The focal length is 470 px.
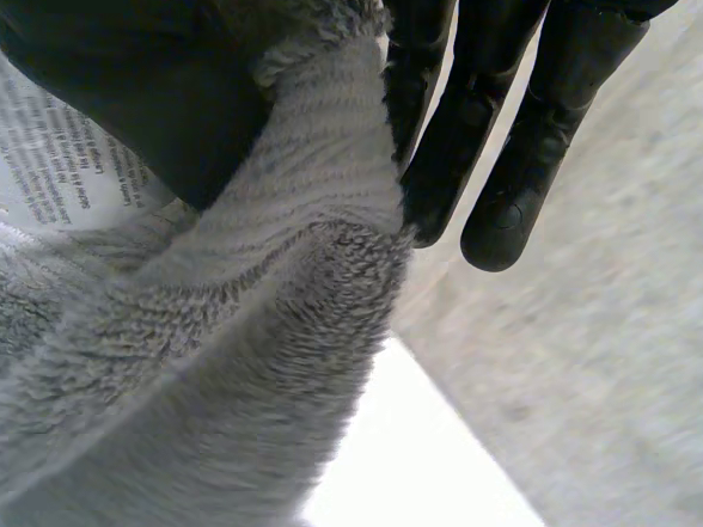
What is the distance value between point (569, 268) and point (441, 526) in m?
0.338

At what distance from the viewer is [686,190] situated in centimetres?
52.2

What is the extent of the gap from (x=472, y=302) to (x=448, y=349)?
7.7 centimetres

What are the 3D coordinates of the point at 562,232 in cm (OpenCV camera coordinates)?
(26.7, -3.9, 59.6)

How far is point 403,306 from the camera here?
72.0cm

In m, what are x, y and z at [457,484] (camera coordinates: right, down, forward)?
(0.122, 0.256, 0.545)

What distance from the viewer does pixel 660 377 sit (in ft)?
1.753

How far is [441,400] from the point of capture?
2.176 feet

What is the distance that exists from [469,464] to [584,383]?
17.4 cm

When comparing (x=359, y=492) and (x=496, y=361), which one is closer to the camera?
(x=359, y=492)

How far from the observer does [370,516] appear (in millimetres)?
428

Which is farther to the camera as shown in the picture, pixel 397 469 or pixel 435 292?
pixel 435 292

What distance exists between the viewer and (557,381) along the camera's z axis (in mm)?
597

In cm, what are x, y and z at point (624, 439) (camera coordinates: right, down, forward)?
(32.1, 20.7, 55.3)

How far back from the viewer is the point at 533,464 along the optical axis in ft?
2.001

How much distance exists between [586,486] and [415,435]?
0.725 ft

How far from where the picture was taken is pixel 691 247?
0.519m

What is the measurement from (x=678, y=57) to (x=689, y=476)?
0.467 metres

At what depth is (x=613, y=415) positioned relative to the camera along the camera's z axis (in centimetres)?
56.0

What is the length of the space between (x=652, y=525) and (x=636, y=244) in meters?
0.321
